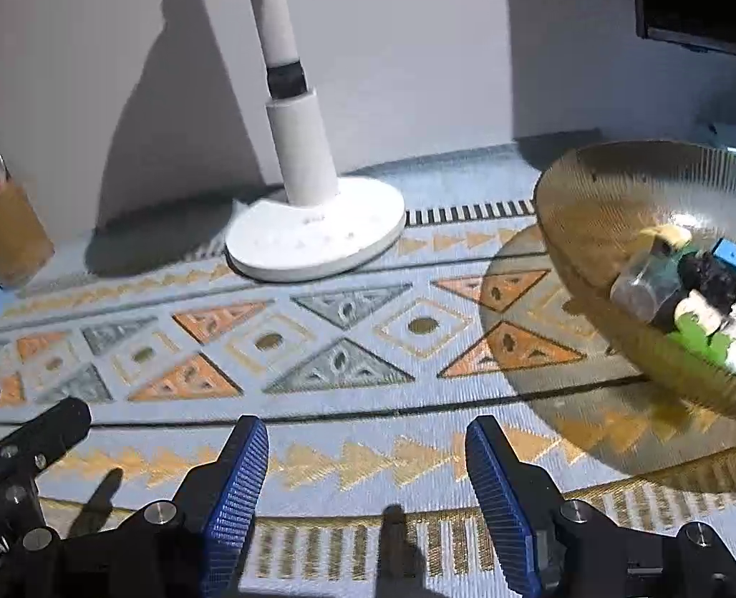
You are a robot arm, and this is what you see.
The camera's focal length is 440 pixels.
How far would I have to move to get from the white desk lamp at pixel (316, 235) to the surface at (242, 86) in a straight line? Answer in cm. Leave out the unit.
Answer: 19.1
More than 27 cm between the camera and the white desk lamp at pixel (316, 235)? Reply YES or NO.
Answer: YES
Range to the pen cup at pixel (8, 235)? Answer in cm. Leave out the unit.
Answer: 41.0
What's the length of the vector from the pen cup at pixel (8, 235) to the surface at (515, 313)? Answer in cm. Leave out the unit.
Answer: 56.3
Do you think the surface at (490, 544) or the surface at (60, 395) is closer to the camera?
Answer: surface at (490, 544)
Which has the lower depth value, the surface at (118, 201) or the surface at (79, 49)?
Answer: surface at (79, 49)
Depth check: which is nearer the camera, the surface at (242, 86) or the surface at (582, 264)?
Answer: surface at (582, 264)
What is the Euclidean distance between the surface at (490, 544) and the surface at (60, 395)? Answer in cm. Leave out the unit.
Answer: 30.5
